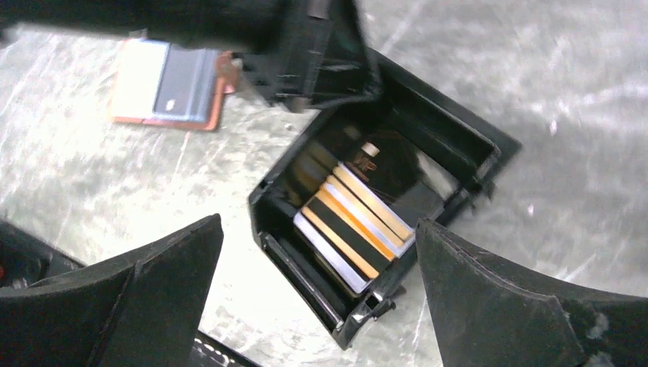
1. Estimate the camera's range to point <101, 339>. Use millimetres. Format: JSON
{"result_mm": 72}
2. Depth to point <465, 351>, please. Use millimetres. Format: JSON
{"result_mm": 95}
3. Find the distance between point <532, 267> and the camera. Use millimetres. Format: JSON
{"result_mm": 251}
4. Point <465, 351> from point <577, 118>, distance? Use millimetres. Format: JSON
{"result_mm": 240}
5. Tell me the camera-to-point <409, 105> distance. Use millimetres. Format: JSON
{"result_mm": 241}
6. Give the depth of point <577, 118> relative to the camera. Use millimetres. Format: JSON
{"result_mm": 253}
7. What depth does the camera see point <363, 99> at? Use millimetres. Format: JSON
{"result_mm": 233}
